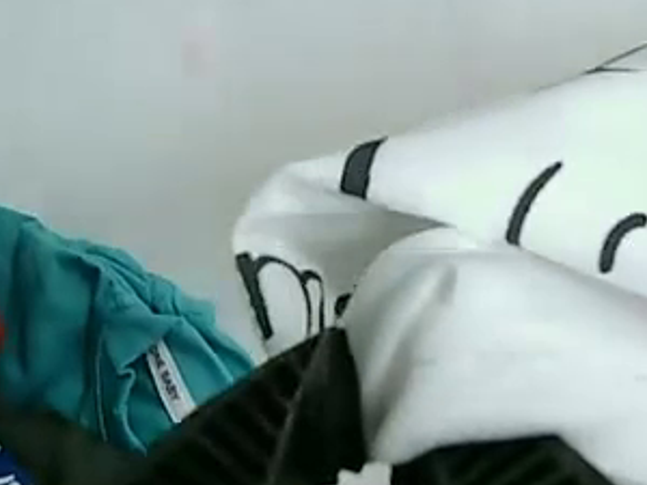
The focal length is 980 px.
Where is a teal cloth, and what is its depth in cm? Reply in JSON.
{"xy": [85, 311], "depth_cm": 36.1}
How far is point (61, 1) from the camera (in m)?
0.427
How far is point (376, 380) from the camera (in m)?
0.126
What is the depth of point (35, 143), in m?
0.410
